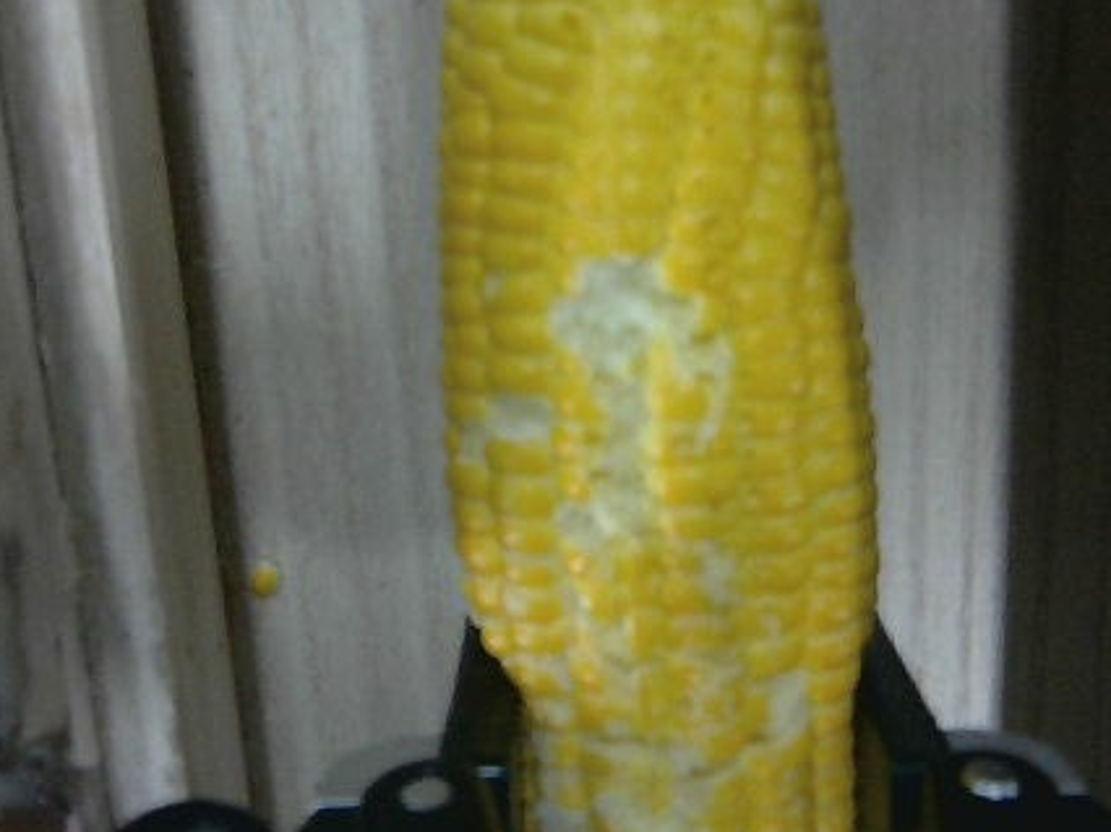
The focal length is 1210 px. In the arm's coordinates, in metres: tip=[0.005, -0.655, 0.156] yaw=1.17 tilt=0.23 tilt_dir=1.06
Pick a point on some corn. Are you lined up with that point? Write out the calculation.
Corn: at (658, 408)
Spot straight below the gripper: (669, 678)
Error right in the picture ≈ -0.011 m
Error up in the picture ≈ 0.047 m
Picture right, in the arm's axes = (cos(yaw), sin(yaw)) = (cos(1.17), sin(1.17)) = (0.390, 0.921)
Picture up, in the arm's axes = (-sin(yaw), cos(yaw)) = (-0.921, 0.390)
Move = error right · picture right + error up · picture up = -0.011 · (0.390, 0.921) + 0.047 · (-0.921, 0.390) = (-0.048, 0.008) m
New position = tip + move = (0.005, -0.655) + (-0.048, 0.008) = (-0.043, -0.647) m
Distance to move = √((-0.048)² + 0.008²) = 0.049 m
Lined up (within 0.02 m)? 0.049 ≥ 0.02, so no
